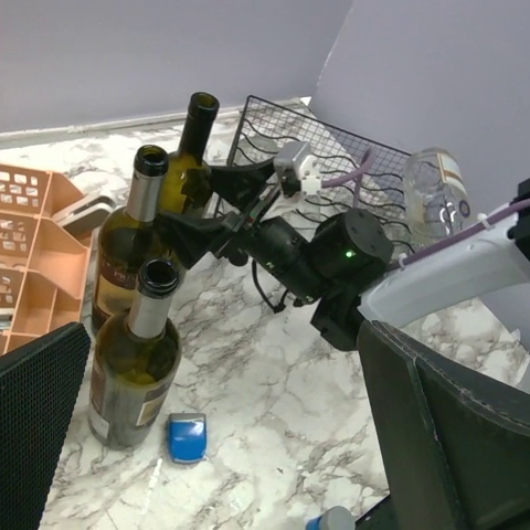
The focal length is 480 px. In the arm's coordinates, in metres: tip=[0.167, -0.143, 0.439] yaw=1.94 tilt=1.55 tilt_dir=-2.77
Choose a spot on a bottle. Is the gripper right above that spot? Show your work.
Bottle: pixel (136, 359)
Where the gripper would land: below the image
Gap right in the image: about -0.012 m
Gap up in the image: about 0.109 m
Image right, in the arm's axes = (cos(yaw), sin(yaw)) = (cos(1.94), sin(1.94)) = (-0.361, 0.933)
Image up, in the arm's axes = (-sin(yaw), cos(yaw)) = (-0.933, -0.361)
Move = gap right * image right + gap up * image up = -0.012 * (-0.361, 0.933) + 0.109 * (-0.933, -0.361) = (-0.097, -0.051) m
New position = tip + move = (0.167, -0.143) + (-0.097, -0.051) = (0.070, -0.194) m
Length of the move = sqrt((-0.097)^2 + (-0.051)^2) = 0.110 m
Lined up (within 0.02 m)? 0.110 >= 0.02, so no
